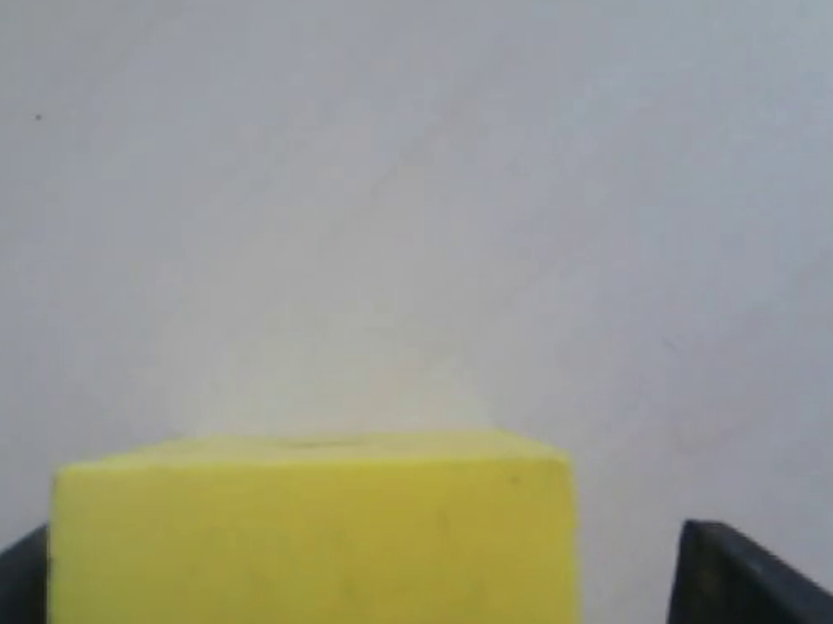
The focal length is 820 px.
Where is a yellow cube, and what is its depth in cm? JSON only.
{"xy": [294, 616], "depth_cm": 9.1}
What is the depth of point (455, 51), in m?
0.159
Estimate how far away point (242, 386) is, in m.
0.155
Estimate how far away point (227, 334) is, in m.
0.155
